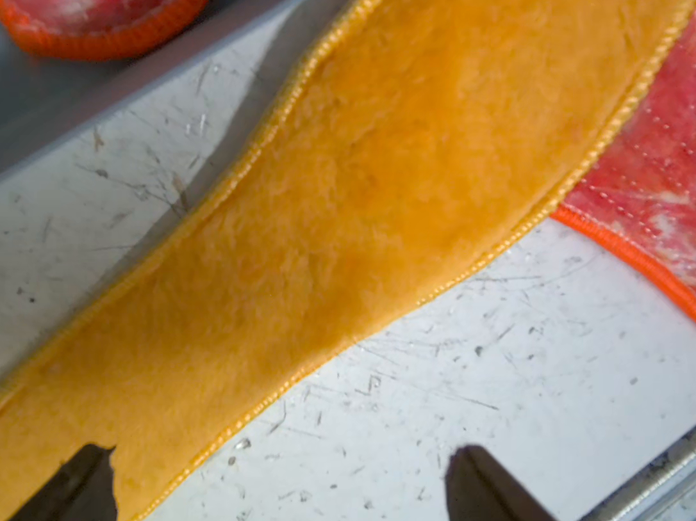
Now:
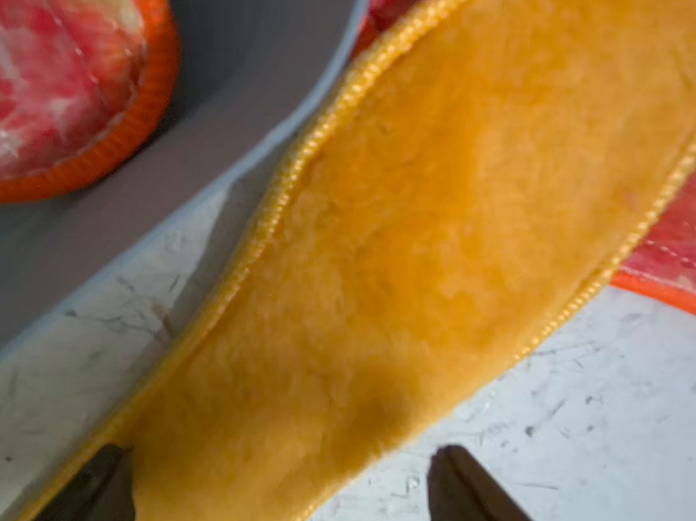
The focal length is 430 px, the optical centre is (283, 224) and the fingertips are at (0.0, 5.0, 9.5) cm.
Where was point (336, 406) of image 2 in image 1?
[319, 286]
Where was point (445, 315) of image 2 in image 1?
[417, 214]
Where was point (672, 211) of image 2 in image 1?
[612, 160]
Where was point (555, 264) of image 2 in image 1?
[512, 186]
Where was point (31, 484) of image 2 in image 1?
[47, 328]
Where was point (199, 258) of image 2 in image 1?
[218, 143]
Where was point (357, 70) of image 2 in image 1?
out of view
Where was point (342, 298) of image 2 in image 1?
[335, 186]
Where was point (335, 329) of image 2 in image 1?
[326, 214]
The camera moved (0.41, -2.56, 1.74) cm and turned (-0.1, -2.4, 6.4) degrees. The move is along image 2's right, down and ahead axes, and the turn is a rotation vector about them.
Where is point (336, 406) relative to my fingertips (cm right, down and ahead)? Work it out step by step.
In image 1: (319, 286)
Lens distortion: small
Without the rotation = (319, 286) rotated by (0.1, 2.4, -6.4) degrees = (344, 280)
Shift in y = 280 - 406 = -126 px
Pixels from centre = 280 - 224 = 56 px
Depth = (focal length × move down - pixels from centre × move ahead) / shift = (430 × (-2.56) - 56 × 1.74) / (-126) = (-1100.8 - 97.44) / (-126) = -1198.24 / (-126) = 9.5 cm
Right of the camera ≈ 1.2 cm
Down from the camera ≈ 3.8 cm
Offset = (right, down, depth) - fingertips = (1.2, 3.8, 9.5) - (0.0, 5.0, 9.5) = (1.2, -1.2, 0.0) cm
Between the fingers? maybe
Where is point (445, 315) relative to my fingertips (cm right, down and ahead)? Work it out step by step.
In image 1: (417, 214)
Lens distortion: small
Without the rotation = (417, 214) rotated by (0.1, 2.4, -6.4) degrees = (435, 197)
Shift in y = 197 - 315 = -118 px
Pixels from centre = 197 - 224 = -27 px
Depth = (focal length × move down - pixels from centre × move ahead) / shift = (430 × (-2.56) - (-27) × 1.74) / (-118) = (-1100.8 - (-46.98)) / (-118) = -1053.82 / (-118) = 8.9 cm
Right of the camera = (x - centre x) × depth / focal length = (445 - 283) × 8.9 / 430 = 3.4 cm
Down from the camera = (y - centre y) × depth / focal length = (315 - 224) × 8.9 / 430 = 1.9 cm
Offset = (right, down, depth) - fingertips = (3.4, 1.9, 8.9) - (0.0, 5.0, 9.5) = (3.4, -3.1, -0.6) cm
Between the fingers? no
